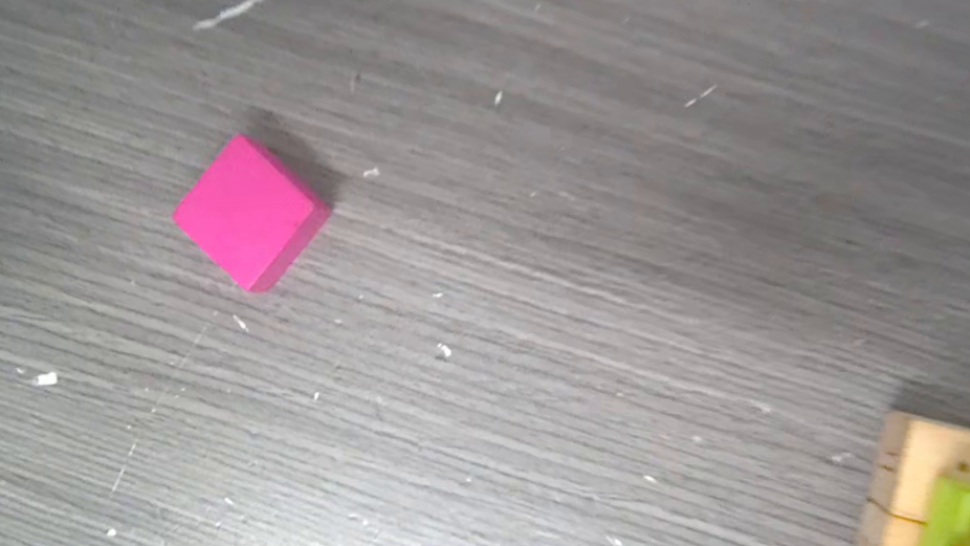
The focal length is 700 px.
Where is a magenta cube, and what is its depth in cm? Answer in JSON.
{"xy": [248, 212], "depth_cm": 19.2}
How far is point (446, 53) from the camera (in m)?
0.20
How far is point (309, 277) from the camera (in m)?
0.21
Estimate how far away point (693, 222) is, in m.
0.20
